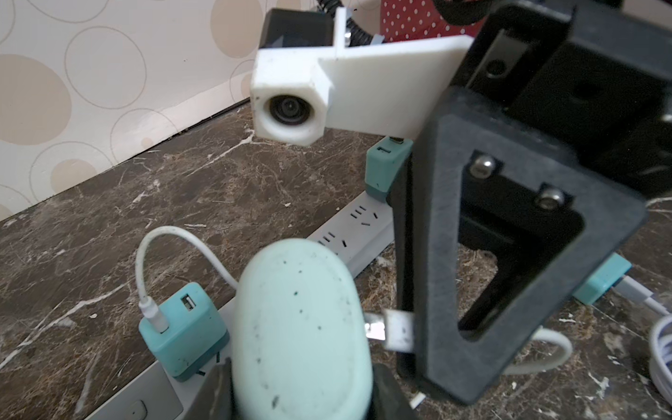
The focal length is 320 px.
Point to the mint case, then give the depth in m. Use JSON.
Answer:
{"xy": [298, 339], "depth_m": 0.085}

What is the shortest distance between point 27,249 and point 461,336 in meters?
0.434

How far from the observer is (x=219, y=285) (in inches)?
11.07

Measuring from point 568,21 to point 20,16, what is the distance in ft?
1.705

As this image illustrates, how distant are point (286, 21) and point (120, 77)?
43.2cm

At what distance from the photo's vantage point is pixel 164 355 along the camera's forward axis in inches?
6.73

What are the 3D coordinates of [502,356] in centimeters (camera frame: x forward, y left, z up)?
(9.5, -4.5, -3.8)

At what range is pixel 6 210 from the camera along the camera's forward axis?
376mm

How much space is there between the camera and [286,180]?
0.381 metres

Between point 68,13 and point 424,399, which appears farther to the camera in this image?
point 68,13

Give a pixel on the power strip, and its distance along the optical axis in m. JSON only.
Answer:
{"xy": [344, 231], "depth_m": 0.280}

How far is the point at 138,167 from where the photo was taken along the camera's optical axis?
41.0cm

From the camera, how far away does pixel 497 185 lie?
0.111 metres

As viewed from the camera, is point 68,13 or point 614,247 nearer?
point 614,247

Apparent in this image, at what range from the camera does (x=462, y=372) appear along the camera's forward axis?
92 millimetres

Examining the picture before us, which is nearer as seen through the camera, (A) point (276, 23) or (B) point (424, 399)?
(A) point (276, 23)

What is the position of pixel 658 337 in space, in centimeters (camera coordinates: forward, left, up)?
(23.6, -20.9, -7.8)

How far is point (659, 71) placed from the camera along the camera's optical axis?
0.090 m

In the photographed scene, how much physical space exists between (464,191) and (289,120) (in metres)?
0.075
